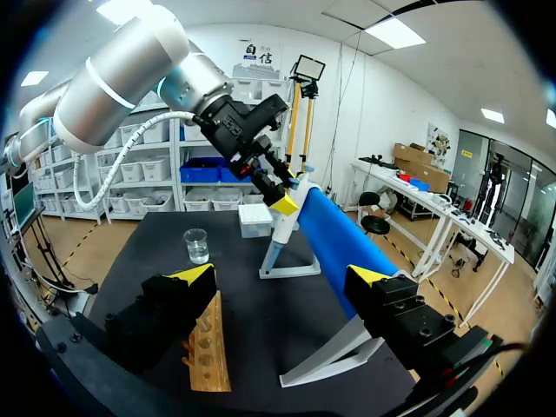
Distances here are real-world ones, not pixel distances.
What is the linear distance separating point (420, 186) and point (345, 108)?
1.54 meters

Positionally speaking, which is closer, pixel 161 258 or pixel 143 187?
pixel 161 258

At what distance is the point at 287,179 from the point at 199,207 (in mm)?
1763

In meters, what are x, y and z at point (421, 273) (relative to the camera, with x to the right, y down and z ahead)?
(1.485, 0.748, 1.411)

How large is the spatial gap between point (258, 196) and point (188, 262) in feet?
5.75

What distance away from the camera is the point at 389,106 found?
2438 millimetres

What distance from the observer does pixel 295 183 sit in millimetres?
293

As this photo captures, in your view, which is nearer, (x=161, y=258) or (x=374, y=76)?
(x=161, y=258)

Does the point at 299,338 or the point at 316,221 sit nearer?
the point at 316,221

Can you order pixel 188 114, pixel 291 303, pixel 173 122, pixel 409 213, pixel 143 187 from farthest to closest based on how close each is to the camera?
pixel 409 213 > pixel 143 187 > pixel 173 122 > pixel 291 303 > pixel 188 114

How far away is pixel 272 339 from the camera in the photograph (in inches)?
11.31

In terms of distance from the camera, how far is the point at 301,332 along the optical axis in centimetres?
30.5

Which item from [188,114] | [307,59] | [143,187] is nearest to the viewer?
[188,114]

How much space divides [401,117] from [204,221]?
3.54m

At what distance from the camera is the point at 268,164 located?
93.61 inches

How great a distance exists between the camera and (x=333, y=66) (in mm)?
2004

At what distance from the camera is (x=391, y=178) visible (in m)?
1.75

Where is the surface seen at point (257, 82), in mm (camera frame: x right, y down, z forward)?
(-238, -1193, 1522)

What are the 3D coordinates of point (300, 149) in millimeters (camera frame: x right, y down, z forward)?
(247, -704, 2367)

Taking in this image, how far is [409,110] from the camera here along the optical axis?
99.89 inches

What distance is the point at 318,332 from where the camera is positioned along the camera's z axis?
30.5 centimetres

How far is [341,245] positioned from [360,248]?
0.099 ft

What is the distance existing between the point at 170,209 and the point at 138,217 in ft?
1.61
